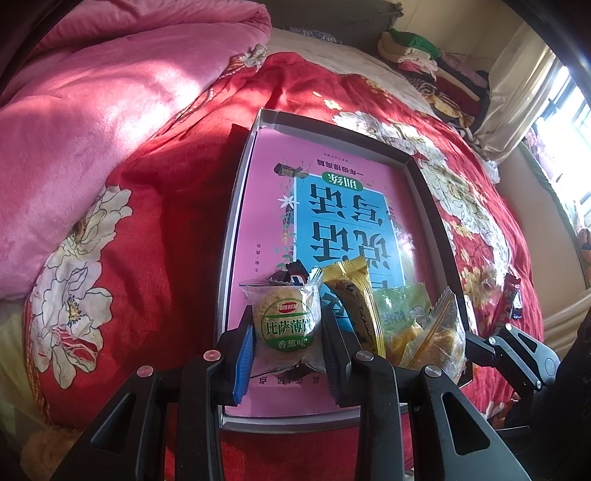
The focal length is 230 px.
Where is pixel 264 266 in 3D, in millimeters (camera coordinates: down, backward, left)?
(10, -174, 20)

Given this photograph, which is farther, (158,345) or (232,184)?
(232,184)

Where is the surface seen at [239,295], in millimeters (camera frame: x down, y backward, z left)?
(30, -159, 37)

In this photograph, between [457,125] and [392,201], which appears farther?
[457,125]

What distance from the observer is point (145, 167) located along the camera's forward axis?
18.1cm

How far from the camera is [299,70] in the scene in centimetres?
39.1

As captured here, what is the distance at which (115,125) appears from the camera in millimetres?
143

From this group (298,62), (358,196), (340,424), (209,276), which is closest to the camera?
(340,424)

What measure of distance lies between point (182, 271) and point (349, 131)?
0.828 feet

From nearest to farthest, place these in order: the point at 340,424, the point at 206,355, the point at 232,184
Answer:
the point at 206,355
the point at 340,424
the point at 232,184

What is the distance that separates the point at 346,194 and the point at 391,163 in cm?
11.5

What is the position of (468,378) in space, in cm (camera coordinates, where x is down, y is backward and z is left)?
(12.0, -14.4, -17.2)

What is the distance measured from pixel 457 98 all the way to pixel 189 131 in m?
1.922

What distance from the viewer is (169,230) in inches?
6.94

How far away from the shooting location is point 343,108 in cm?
35.8

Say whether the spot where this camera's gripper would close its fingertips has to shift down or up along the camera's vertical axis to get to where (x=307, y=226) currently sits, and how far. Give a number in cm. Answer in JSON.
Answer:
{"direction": "up", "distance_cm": 5.9}

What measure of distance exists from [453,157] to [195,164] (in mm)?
570

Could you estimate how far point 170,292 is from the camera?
0.486ft

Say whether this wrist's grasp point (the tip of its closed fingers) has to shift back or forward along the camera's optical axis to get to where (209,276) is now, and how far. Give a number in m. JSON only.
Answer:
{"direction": "forward", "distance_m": 0.033}

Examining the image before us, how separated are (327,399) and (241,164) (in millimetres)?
195

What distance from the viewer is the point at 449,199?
1.013ft

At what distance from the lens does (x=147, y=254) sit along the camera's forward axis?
15.8 cm

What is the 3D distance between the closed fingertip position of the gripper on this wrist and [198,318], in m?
0.067

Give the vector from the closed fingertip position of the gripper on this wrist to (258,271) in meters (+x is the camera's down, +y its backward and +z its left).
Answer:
(-0.022, -0.040, 0.024)

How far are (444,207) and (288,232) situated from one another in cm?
26.6

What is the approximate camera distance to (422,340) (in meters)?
0.108

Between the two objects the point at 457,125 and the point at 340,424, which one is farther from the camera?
the point at 457,125
